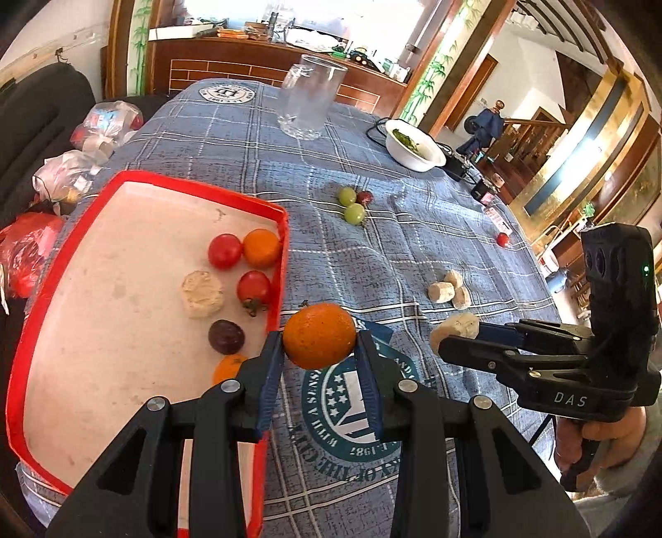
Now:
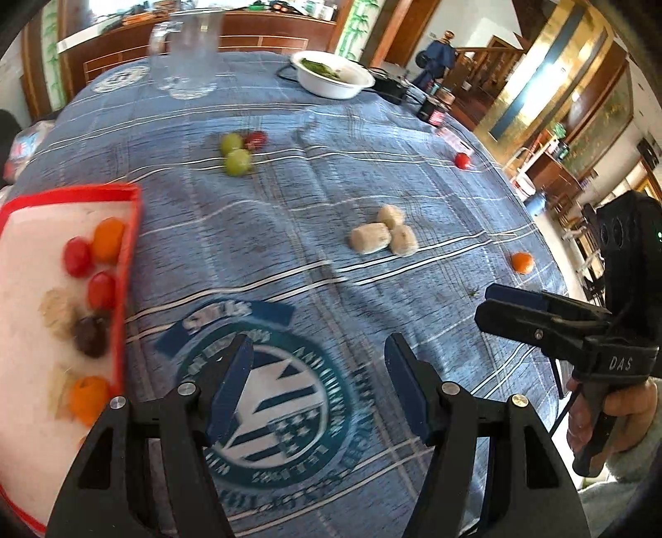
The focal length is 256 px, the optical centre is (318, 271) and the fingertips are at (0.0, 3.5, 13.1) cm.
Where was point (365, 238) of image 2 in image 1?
[440, 292]
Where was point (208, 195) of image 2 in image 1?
[334, 234]
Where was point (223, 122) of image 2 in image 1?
[340, 175]
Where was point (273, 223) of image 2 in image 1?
[385, 269]
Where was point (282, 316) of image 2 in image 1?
[385, 335]
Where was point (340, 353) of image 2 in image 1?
[420, 365]
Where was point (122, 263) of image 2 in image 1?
[280, 271]
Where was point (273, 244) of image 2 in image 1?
[384, 284]
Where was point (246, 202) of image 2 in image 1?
[366, 248]
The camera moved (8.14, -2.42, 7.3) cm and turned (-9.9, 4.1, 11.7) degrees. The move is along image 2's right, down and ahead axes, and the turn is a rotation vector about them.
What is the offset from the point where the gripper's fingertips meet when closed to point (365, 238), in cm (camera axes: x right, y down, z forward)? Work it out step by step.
Same point in image 1: (440, 292)
Lens distortion: too large to triangulate
Depth by eye ~ 20.9 cm
Right of the camera = (x - centre x) * depth / focal length = (365 - 318) * 20.9 / 256 = 3.8 cm
Down from the camera = (y - centre y) * depth / focal length = (238 - 271) * 20.9 / 256 = -2.7 cm
From the fingertips = (right, down, depth) - fingertips = (3.8, -2.7, 20.9) - (0.0, 3.5, 13.1) = (3.8, -6.2, 7.8) cm
Would the fingertips close on that exact spot? no
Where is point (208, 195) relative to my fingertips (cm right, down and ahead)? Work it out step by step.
Same point in image 1: (334, 234)
Lens distortion: too large to triangulate
Depth by eye ~ 19.8 cm
Right of the camera ~ -9.4 cm
Down from the camera ~ -6.6 cm
From the fingertips = (right, down, depth) - fingertips = (-9.4, -6.6, 19.8) - (0.0, 3.5, 13.1) = (-9.4, -10.1, 6.7) cm
Would the fingertips close on that exact spot? no
